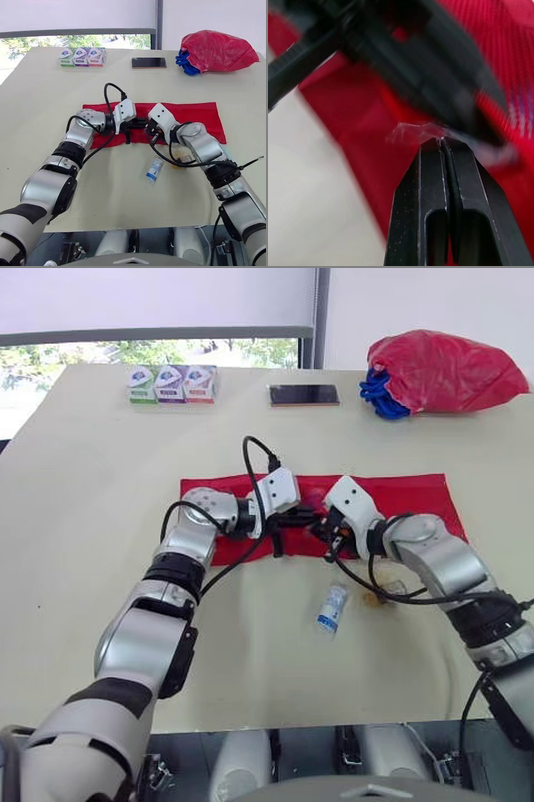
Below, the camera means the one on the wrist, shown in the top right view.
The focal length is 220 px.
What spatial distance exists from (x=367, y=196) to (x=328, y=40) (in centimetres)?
7.1

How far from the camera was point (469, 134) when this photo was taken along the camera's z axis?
0.275 ft

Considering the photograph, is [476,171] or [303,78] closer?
[476,171]

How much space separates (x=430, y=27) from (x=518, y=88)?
56 millimetres

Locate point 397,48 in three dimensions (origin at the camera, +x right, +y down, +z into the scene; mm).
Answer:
(-1, -33, 86)

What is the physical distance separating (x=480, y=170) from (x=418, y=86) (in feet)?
0.123

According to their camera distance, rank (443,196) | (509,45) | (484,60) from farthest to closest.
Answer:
(509,45) > (484,60) > (443,196)

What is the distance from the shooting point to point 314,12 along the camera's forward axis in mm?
85

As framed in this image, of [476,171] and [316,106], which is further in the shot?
[316,106]

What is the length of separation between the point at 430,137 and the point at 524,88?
56 millimetres

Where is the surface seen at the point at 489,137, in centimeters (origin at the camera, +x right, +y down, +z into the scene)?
(3.5, 0.2, 8.5)

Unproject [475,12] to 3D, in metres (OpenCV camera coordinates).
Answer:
(0.045, -0.073, 0.131)

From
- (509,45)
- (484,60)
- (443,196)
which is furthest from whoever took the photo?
(509,45)

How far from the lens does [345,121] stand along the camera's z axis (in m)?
0.122

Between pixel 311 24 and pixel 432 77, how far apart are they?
5.0 cm

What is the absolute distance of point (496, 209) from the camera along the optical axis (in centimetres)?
5.5

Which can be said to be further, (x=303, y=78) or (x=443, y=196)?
(x=303, y=78)

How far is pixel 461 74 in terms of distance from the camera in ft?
0.268

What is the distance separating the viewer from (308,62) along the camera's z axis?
95 mm

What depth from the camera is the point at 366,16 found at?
0.087 m

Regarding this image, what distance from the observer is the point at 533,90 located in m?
0.105

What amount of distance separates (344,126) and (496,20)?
0.110 metres

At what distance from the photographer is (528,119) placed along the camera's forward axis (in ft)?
0.315
